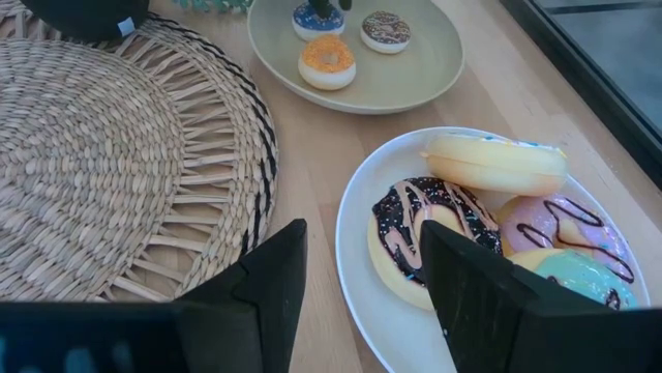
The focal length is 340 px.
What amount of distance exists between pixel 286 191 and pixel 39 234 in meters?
0.148

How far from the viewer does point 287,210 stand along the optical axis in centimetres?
22.8

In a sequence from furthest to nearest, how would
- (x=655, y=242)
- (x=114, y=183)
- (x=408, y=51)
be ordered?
(x=408, y=51)
(x=655, y=242)
(x=114, y=183)

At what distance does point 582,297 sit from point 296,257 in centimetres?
6.0

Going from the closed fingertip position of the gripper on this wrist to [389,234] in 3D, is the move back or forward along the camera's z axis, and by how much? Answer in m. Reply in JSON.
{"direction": "forward", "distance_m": 0.085}

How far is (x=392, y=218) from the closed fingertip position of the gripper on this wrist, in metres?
0.095

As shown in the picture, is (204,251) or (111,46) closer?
(204,251)

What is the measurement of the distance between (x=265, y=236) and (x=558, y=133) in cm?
27.1

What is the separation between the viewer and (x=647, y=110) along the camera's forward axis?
0.303 m

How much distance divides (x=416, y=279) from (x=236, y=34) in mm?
271

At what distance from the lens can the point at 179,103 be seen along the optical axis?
26.0 cm

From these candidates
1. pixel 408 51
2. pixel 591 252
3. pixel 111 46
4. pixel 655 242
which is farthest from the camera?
pixel 408 51

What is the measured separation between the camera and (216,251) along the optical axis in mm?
203

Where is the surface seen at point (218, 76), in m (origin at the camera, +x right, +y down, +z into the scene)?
(-0.093, -0.091, 0.282)

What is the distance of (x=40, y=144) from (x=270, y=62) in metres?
0.173

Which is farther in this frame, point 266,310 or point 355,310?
point 355,310

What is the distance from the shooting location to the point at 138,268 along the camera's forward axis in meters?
0.194

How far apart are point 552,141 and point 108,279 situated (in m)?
0.350

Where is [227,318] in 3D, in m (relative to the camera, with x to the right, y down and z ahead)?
(-0.014, 0.019, 0.046)

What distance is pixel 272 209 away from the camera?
225 mm

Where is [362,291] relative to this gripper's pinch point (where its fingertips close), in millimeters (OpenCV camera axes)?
(9, 43, 85)

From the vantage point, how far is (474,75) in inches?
12.90

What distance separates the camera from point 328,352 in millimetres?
187

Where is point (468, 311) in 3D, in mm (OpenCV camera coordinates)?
(31, 29, 76)

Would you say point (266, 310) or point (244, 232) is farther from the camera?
point (244, 232)

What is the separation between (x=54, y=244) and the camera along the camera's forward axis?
0.637 ft

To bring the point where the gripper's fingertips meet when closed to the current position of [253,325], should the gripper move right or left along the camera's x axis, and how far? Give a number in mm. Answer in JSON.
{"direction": "left", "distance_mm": 23}
